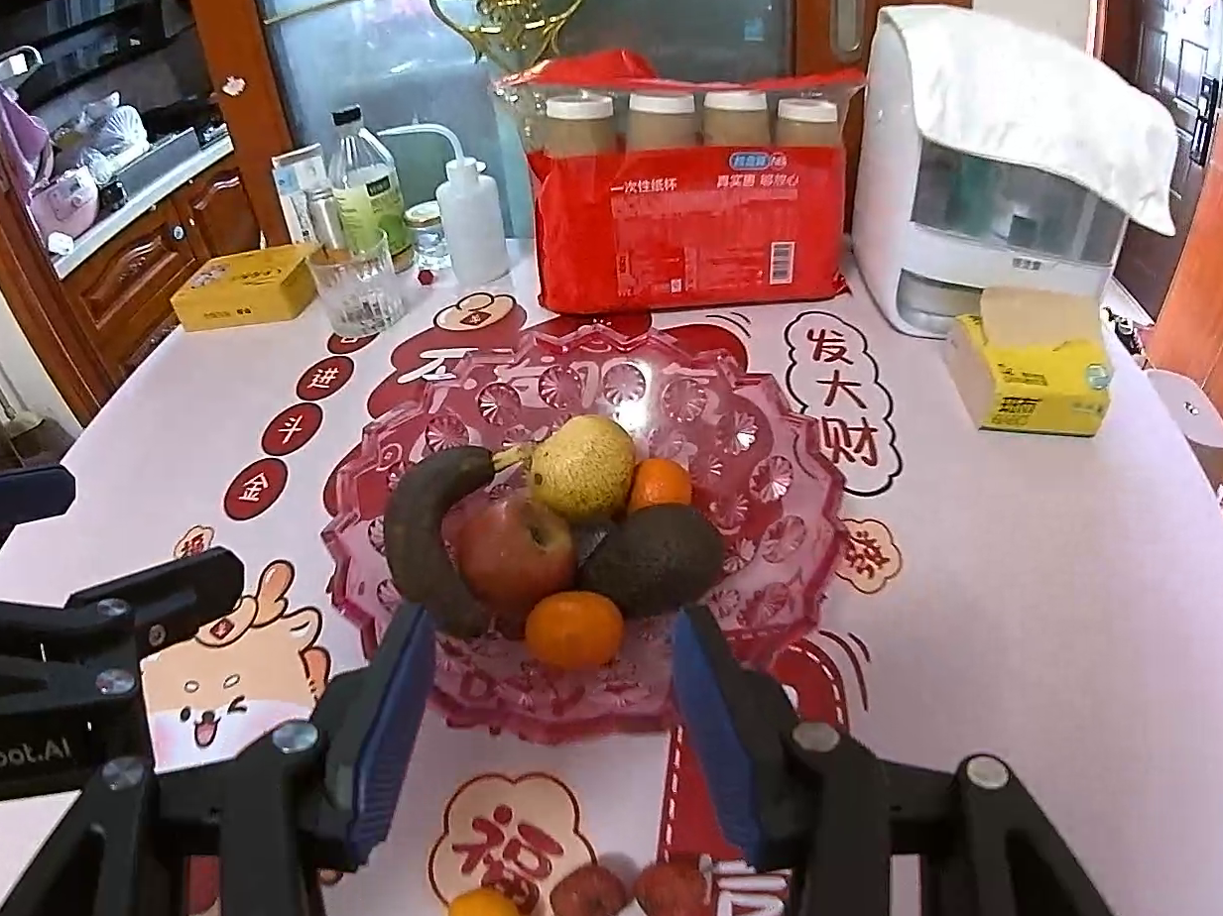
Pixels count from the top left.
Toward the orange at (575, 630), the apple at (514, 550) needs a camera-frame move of 1.2 in to the right, 1.3 in down and 1.2 in back.
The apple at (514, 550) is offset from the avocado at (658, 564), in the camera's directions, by 2.8 in to the left, 0.2 in up and 0.3 in forward.
